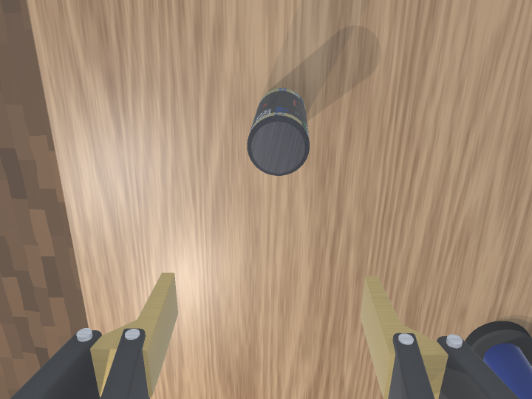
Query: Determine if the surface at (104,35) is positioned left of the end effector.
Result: yes
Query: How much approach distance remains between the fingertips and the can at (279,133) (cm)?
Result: 21.0
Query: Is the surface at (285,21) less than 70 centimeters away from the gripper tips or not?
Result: yes
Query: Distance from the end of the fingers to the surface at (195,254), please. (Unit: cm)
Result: 41.0
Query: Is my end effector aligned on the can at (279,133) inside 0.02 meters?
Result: yes
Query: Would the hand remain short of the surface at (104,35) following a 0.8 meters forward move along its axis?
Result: no
